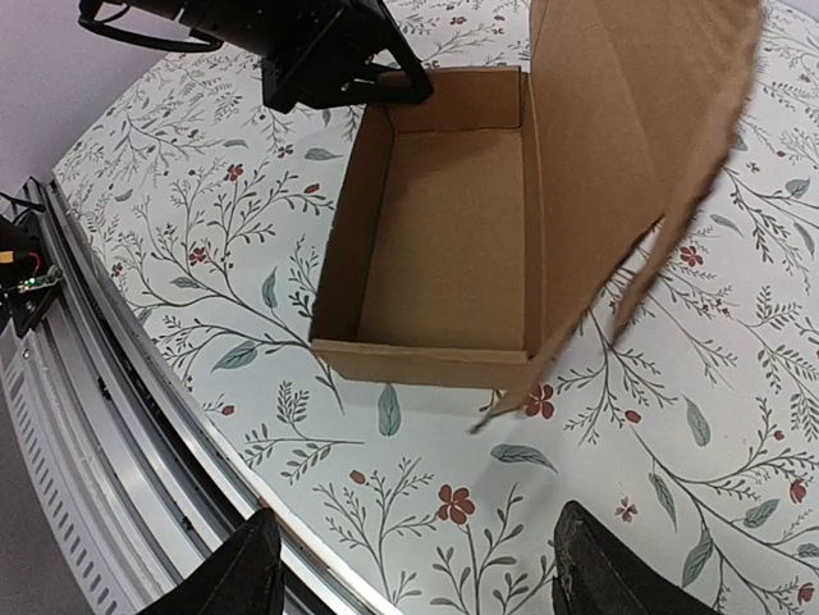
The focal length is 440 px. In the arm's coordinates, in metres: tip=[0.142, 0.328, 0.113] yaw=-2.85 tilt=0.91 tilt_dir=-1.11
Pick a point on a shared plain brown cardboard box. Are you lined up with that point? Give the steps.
Shared plain brown cardboard box: pixel (495, 199)
Where the gripper would land if it went straight down: (464, 517)
Gap right in the picture: about 0.031 m
Gap up in the picture: about 0.174 m
Picture right, in the arm's axes = (cos(yaw), sin(yaw)) = (cos(-2.85), sin(-2.85)) = (-0.958, -0.287)
Picture up, in the arm's axes = (-sin(yaw), cos(yaw)) = (0.287, -0.958)
Move = gap right * picture right + gap up * picture up = 0.031 * (-0.958, -0.287) + 0.174 * (0.287, -0.958) = (0.020, -0.176) m
Target = tip + move = (0.142, 0.328) + (0.020, -0.176) = (0.162, 0.152) m
Length of the move = sqrt(0.020^2 + (-0.176)^2) = 0.177 m
Lined up (within 0.02 m)? 0.177 >= 0.02, so no
